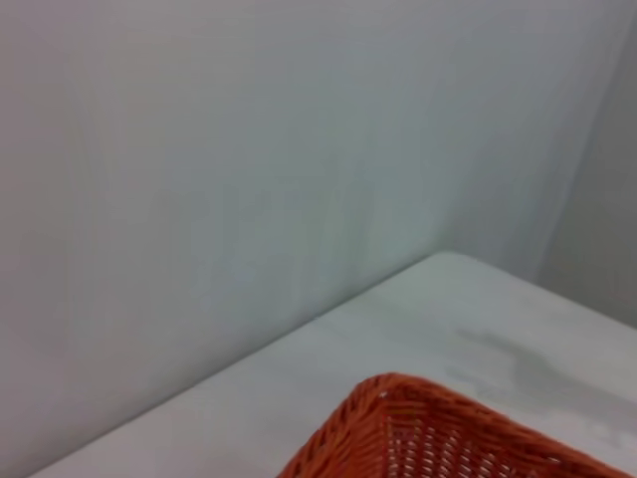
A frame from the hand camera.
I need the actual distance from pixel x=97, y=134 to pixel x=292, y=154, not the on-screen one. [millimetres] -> 163 mm
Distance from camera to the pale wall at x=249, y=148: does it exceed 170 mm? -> yes
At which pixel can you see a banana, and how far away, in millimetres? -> not found
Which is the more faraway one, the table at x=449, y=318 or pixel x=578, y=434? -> the table at x=449, y=318
